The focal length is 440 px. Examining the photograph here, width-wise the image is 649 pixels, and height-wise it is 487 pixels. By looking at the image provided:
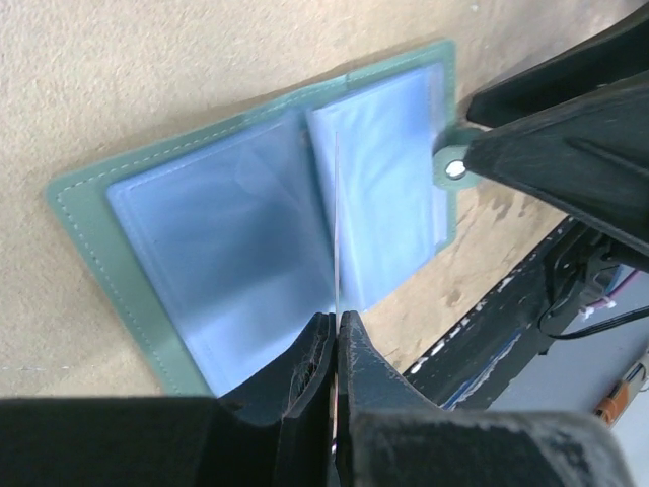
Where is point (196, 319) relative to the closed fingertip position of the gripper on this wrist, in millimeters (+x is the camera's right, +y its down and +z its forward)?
(-51, 1, 13)

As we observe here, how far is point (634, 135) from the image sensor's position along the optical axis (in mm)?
133

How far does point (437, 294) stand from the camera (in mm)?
252

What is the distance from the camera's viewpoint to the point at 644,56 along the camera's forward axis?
0.163 metres

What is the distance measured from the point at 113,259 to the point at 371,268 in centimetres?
10.1

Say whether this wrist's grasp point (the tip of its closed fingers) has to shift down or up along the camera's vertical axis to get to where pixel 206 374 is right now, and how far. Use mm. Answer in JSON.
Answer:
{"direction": "down", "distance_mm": 24}

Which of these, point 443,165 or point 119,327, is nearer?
point 119,327

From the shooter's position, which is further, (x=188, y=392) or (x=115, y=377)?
(x=188, y=392)

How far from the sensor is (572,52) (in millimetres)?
172

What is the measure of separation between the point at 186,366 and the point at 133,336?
2.6cm

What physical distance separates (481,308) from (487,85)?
0.146 metres

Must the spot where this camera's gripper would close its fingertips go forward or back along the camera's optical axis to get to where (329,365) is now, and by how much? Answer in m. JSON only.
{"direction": "back", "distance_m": 0.052}

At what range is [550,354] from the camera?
1.262 feet

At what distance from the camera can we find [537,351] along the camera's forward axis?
36.2 centimetres

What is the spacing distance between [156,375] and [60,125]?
90 millimetres

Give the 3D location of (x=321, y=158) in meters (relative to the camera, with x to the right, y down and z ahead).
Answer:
(-0.001, -0.031, 0.159)

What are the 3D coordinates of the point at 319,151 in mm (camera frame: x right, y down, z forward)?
(-1, -33, 157)

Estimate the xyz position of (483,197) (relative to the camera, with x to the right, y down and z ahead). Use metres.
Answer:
(0.091, -0.026, 0.243)

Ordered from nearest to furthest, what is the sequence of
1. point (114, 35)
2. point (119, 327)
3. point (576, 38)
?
point (114, 35) < point (119, 327) < point (576, 38)

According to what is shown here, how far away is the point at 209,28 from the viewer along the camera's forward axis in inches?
5.09

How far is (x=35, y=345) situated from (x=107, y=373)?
0.025m

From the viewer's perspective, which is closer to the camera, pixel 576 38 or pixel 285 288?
pixel 285 288

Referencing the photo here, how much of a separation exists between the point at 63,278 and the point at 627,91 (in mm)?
178

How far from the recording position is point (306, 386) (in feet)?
0.273

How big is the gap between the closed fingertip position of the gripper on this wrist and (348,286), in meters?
0.044

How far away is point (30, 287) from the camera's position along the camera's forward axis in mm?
128

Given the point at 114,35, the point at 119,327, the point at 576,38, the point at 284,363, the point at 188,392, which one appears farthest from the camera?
the point at 576,38
